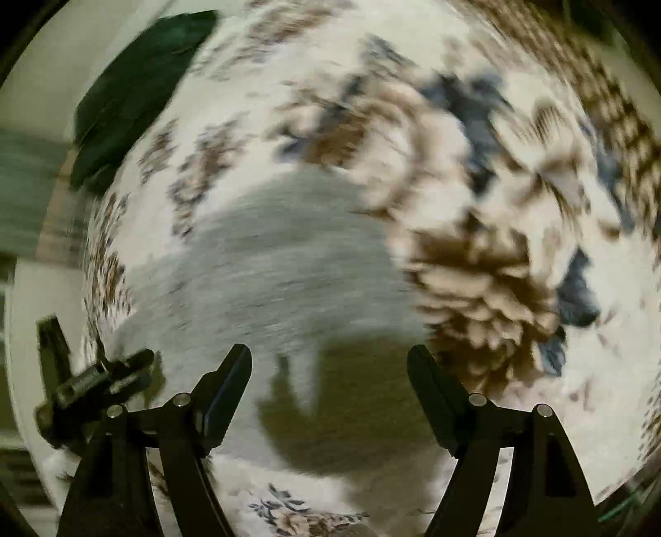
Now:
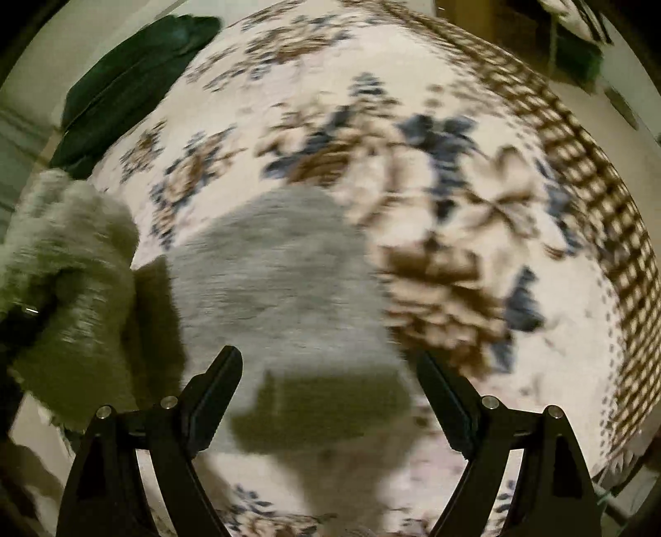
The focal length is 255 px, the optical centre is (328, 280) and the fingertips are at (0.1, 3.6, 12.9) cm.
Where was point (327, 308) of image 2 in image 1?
[350, 304]
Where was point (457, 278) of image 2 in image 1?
[502, 264]
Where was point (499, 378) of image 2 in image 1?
[549, 383]
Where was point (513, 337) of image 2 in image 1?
[565, 334]
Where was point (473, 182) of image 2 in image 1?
[511, 148]
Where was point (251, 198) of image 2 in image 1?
[267, 187]
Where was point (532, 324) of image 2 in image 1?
[588, 318]
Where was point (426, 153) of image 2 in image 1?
[454, 118]
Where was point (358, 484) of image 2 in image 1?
[390, 487]
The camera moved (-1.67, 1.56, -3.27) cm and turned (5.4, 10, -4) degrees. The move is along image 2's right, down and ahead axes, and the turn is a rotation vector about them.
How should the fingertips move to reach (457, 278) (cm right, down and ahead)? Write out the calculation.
Same point in image 1: (502, 264)
Lens distortion: significant, but it mostly cancels in the depth
Without the rotation = (502, 264) rotated by (-5.4, -10, 4) degrees = (443, 298)
Parallax in y = 298 - 278 = 20 px
Pixels from centre = 298 - 280 = 18 px
Depth = (focal length · move down - pixels from centre · move ahead) / parallax = (255 · 1.56 - 18 · (-3.27)) / 20 = (397.8 - (-58.86)) / 20 = 456.66 / 20 = 22.8 cm
Right of the camera ≈ 12.6 cm
Down from the camera ≈ -0.2 cm
From the fingertips = (right, down, depth) - fingertips = (12.6, -0.2, 22.8) - (0.1, 3.6, 12.9) = (12.5, -3.8, 9.9) cm
Is that point where the fingertips would close? no
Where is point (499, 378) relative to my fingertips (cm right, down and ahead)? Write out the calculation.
Same point in image 1: (549, 383)
Lens distortion: too large to triangulate
Depth by eye ≈ 19.4 cm
Right of the camera ≈ 16.7 cm
Down from the camera ≈ 9.6 cm
From the fingertips = (right, down, depth) - fingertips = (16.7, 9.6, 19.4) - (0.1, 3.6, 12.9) = (16.6, 6.0, 6.5) cm
Is that point where the fingertips would close? no
